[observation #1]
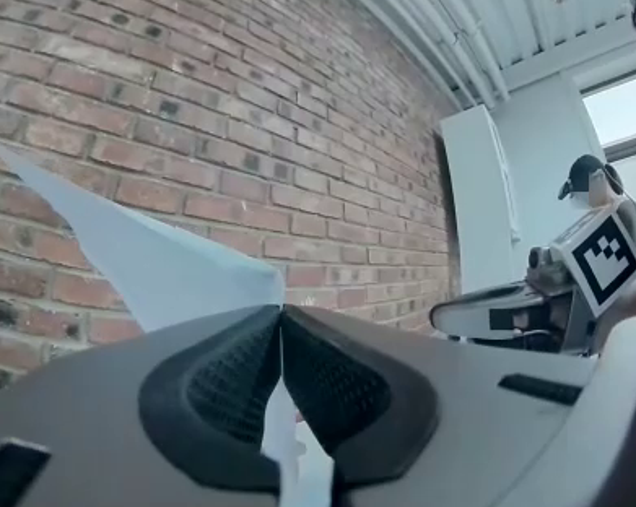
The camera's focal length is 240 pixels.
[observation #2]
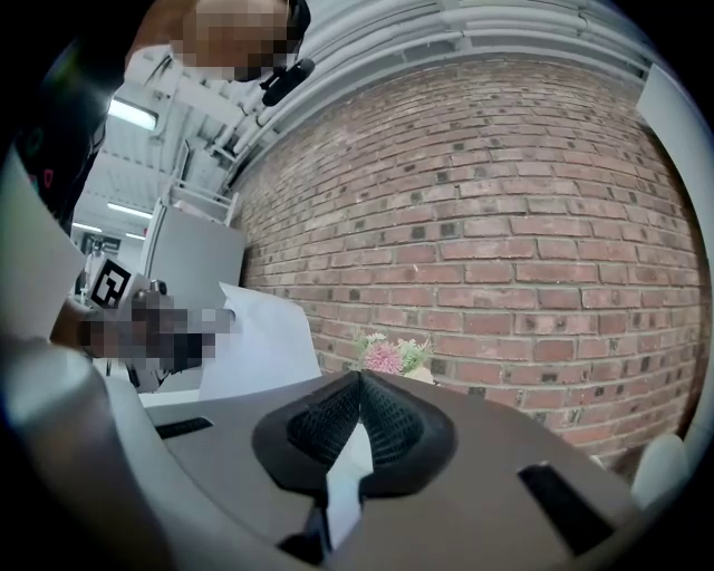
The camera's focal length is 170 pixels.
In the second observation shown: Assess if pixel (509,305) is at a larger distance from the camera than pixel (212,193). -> nope
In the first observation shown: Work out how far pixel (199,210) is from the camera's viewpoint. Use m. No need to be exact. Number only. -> 0.43
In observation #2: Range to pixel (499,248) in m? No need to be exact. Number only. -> 0.34
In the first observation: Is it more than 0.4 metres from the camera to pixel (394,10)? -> yep
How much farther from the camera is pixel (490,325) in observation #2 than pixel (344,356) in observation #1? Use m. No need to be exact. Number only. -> 0.25
